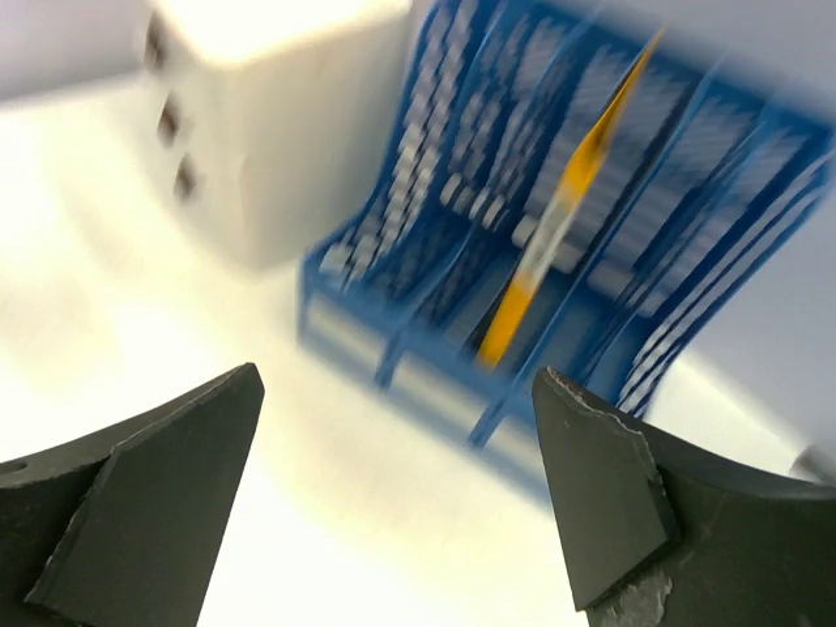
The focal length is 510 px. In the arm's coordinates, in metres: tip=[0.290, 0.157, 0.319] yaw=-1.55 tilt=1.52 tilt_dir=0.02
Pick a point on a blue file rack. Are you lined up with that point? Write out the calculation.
Blue file rack: pixel (712, 175)
Where the gripper would land if lowered vertically: (349, 574)
Error right in the picture: about 0.266 m
Error up in the picture: about 0.274 m
Picture right, in the arm's axes = (cos(yaw), sin(yaw)) = (cos(-1.55), sin(-1.55)) = (0.021, -1.000)
Picture up, in the arm's axes = (-sin(yaw), cos(yaw)) = (1.000, 0.021)
Move = error right * picture right + error up * picture up = 0.266 * (0.021, -1.000) + 0.274 * (1.000, 0.021) = (0.280, -0.260) m
Target = tip + move = (0.290, 0.157) + (0.280, -0.260) = (0.570, -0.103) m
Length of the move = sqrt(0.280^2 + (-0.260)^2) = 0.382 m
Lined up (within 0.02 m)? 0.382 >= 0.02, so no
